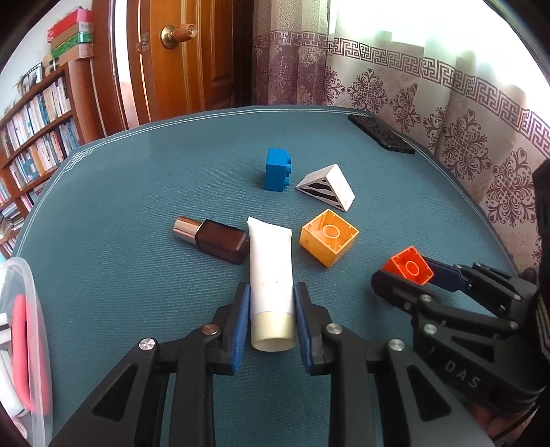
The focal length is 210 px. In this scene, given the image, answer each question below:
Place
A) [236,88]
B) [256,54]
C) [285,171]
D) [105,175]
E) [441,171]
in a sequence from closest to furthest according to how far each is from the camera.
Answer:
[285,171] → [105,175] → [441,171] → [256,54] → [236,88]

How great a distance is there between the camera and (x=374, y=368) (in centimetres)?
6.2

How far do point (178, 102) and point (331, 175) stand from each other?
20.62 inches

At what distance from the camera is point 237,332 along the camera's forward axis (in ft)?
0.258

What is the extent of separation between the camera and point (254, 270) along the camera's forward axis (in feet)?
0.406

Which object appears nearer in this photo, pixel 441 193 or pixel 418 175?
pixel 441 193

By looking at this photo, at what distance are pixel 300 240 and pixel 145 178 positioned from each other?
0.659 ft

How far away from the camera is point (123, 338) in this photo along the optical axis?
4.15 inches

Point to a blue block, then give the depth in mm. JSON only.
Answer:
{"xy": [277, 169], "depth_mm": 185}

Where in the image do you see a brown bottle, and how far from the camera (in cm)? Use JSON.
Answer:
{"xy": [215, 237], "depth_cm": 14.4}

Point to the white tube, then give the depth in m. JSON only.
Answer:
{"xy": [271, 272], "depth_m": 0.118}

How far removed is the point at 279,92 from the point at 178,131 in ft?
1.169

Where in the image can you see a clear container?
(33, 309)

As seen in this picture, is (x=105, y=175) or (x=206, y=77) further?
(x=206, y=77)

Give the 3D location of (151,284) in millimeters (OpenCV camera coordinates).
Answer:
(-89, 37, 135)

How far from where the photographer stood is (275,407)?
9.0 cm

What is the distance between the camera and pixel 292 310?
107mm

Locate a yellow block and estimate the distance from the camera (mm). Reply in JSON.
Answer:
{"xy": [328, 237], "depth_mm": 145}

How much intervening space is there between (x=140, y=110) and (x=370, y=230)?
1.588 m

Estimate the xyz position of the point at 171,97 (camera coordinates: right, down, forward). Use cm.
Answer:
(-26.4, -36.4, 42.4)

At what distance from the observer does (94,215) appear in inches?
7.00

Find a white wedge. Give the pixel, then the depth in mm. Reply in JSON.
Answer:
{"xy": [330, 187], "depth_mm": 184}

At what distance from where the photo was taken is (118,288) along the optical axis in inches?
5.08
